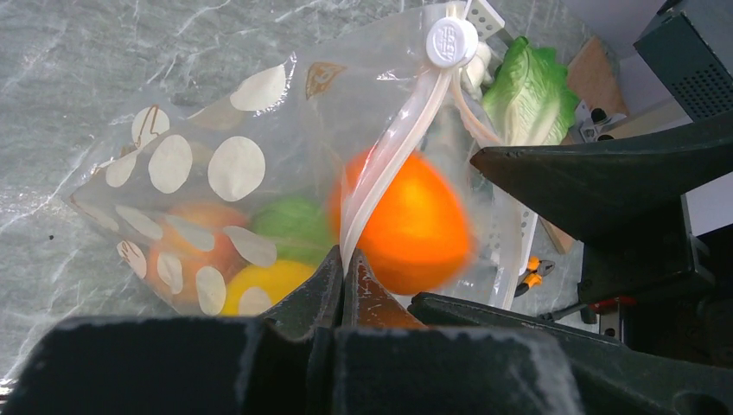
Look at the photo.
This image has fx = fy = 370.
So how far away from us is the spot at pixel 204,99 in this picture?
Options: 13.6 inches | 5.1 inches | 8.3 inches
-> 13.6 inches
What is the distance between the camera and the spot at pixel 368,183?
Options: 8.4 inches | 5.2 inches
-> 5.2 inches
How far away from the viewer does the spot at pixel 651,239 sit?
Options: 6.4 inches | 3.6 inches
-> 6.4 inches
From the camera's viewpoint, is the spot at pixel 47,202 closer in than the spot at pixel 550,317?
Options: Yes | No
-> Yes
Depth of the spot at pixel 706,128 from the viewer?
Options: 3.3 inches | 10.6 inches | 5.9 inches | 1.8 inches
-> 5.9 inches
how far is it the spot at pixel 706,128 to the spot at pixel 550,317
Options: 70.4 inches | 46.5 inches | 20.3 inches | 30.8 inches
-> 20.3 inches
